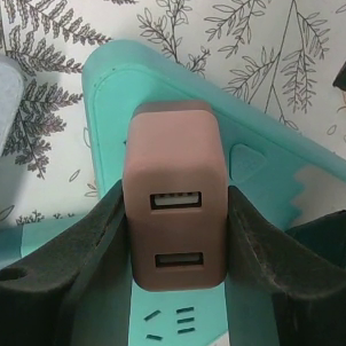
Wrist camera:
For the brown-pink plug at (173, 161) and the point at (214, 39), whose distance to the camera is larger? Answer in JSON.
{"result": "point at (214, 39)"}
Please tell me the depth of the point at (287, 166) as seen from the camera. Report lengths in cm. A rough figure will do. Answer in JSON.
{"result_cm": 18}
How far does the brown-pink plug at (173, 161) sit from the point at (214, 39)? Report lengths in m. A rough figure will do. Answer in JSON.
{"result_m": 0.10}
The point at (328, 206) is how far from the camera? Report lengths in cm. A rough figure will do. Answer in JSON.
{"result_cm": 19}
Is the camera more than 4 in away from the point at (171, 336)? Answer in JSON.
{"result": true}
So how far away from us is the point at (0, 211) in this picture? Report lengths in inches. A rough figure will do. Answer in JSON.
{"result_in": 8}
